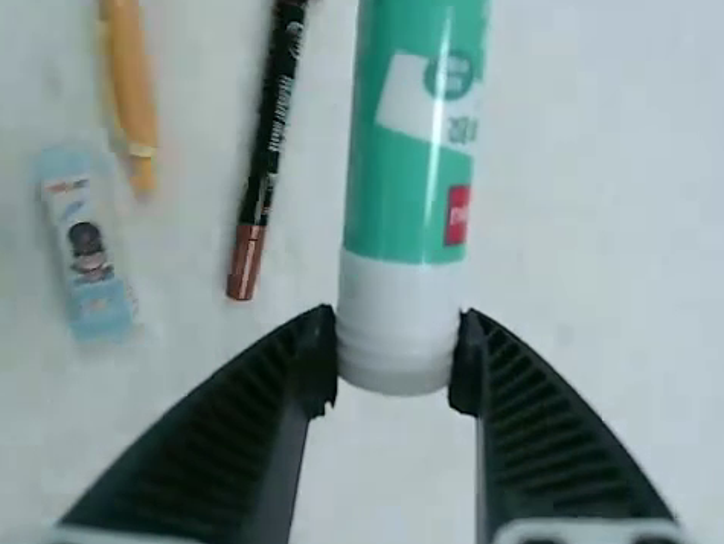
is the glue stick at pixel [406, 130] further away than 300 mm from cam
(yes/no)

no

From the camera, how far is pixel [240, 247]? A rough figure will do. Answer in a sentence.

Along the camera's viewing axis, pixel [240, 247] is 240 mm out.

depth of pixel [113, 314]
A rough figure will do. Answer in a sentence.

Pixel [113, 314] lies at roughly 241 mm from the camera.

